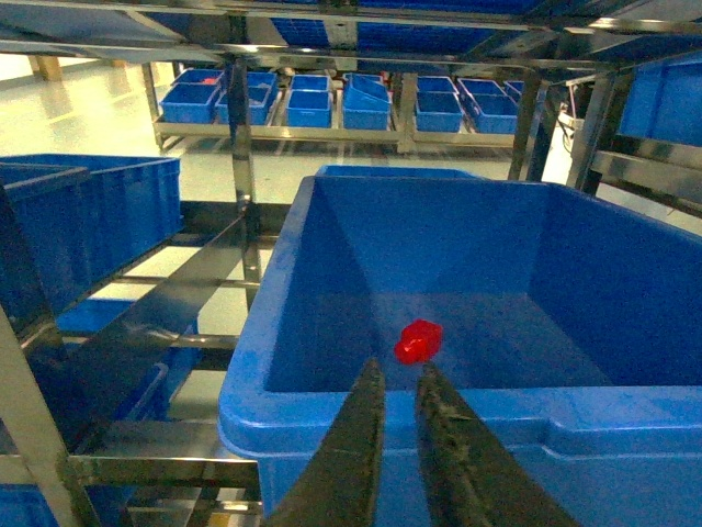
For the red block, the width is 4.7 centimeters.
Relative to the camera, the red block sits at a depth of 48.7 centimeters.
